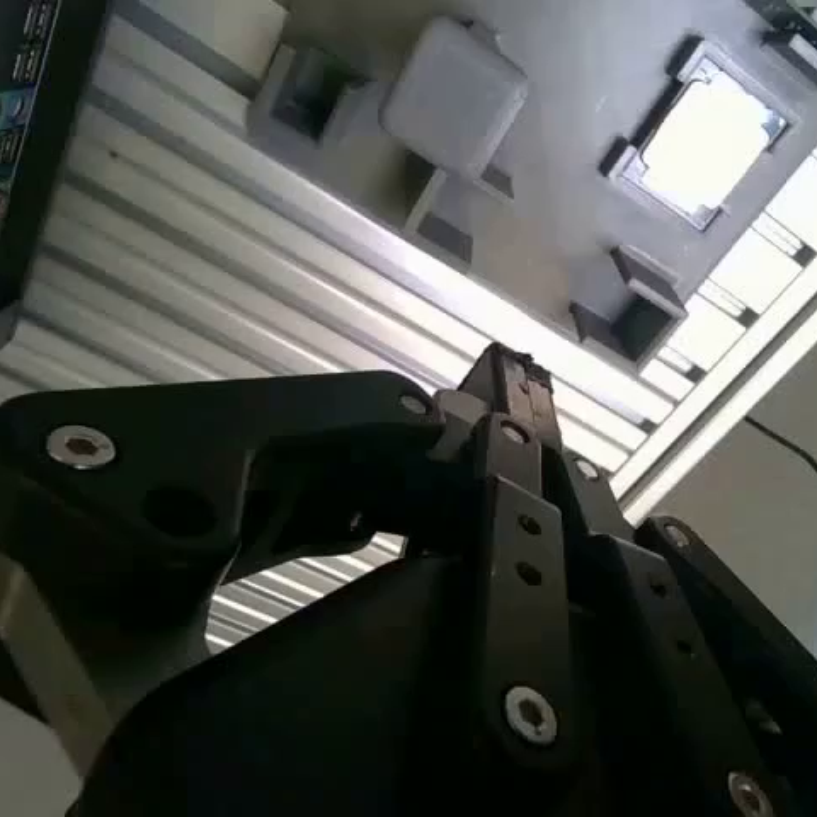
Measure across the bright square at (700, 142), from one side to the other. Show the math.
True span ~ 4.2 cm
Opposite edges: (667, 116), (742, 174)
Span in pixels = sqrt((742 - 667)**2 + (174 - 116)**2) = 95 px
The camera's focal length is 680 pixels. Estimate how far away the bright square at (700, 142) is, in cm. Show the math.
Distance = focal length * true span / span in pixels = 680 * 4.2 / 95 = 30.1 cm
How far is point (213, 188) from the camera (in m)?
0.307
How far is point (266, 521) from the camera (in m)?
0.092
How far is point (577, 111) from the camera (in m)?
0.286
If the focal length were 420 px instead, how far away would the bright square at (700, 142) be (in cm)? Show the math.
Distance = focal length * true span / span in pixels = 420 * 4.2 / 95 = 18.6 cm
